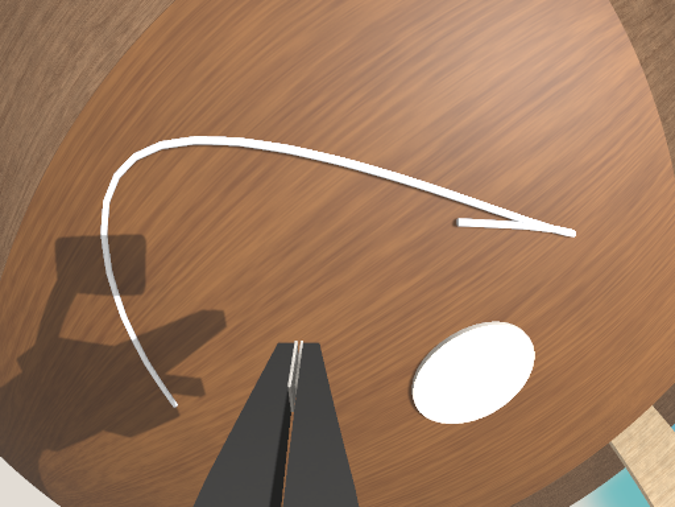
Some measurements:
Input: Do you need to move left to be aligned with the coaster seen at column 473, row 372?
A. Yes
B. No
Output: B. No
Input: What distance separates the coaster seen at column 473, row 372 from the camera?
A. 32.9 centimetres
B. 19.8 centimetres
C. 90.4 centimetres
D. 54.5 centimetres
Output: B. 19.8 centimetres
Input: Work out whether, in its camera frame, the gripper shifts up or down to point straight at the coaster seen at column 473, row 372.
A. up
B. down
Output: B. down
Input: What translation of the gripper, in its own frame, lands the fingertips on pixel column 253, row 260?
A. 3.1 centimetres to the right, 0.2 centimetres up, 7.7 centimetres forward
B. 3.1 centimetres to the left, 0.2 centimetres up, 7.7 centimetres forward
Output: B. 3.1 centimetres to the left, 0.2 centimetres up, 7.7 centimetres forward
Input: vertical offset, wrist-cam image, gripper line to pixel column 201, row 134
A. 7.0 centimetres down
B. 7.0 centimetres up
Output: B. 7.0 centimetres up
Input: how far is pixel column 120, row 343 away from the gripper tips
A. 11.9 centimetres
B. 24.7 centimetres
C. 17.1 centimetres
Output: C. 17.1 centimetres
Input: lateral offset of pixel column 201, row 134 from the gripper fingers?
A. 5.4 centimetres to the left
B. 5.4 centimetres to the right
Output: A. 5.4 centimetres to the left
